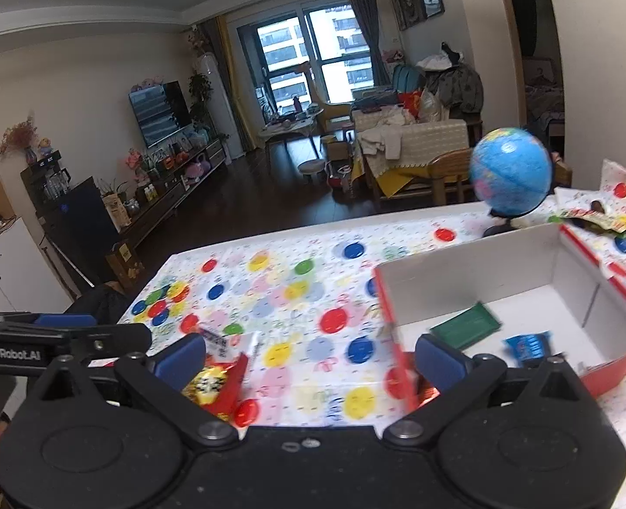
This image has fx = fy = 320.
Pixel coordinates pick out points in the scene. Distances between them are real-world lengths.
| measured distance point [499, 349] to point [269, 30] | 512 cm. |
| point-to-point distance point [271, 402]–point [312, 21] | 501 cm. |
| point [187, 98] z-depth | 397 cm. |
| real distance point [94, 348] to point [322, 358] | 32 cm. |
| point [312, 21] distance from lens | 386 cm. |
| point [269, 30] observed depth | 400 cm. |
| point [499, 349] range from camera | 34 cm. |
